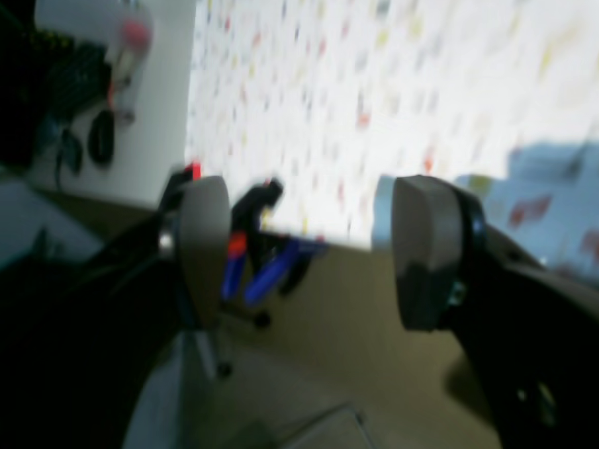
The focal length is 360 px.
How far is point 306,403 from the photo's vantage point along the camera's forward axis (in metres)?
1.429

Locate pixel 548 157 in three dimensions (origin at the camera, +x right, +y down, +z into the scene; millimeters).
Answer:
(119, -32, 165)

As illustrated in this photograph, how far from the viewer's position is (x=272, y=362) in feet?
5.289

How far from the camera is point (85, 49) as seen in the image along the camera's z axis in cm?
85.9

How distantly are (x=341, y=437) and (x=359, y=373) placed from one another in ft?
0.862

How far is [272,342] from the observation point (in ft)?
5.310

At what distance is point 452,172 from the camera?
20.2 centimetres

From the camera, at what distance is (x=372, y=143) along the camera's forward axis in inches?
9.73

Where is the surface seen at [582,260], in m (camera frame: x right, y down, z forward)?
(0.126, 0.016, 0.152)

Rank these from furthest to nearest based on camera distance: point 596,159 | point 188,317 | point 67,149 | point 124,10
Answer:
1. point 67,149
2. point 124,10
3. point 596,159
4. point 188,317

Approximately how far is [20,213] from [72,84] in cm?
113.9

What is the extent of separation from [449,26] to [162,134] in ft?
1.423

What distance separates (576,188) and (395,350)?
3.529 ft

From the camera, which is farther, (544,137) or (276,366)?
(276,366)

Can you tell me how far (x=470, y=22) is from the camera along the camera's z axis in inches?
7.85

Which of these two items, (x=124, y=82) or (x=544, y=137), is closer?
(x=544, y=137)

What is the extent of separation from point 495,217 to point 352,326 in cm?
115.4

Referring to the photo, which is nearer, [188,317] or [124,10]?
[188,317]

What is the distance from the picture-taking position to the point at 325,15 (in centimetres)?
28.9

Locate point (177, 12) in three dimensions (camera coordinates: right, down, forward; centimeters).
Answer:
(-16.8, -29.4, 50.7)

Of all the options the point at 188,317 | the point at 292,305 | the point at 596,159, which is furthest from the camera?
the point at 292,305

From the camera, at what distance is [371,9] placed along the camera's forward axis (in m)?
0.255

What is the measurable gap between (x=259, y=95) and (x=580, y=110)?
267 millimetres
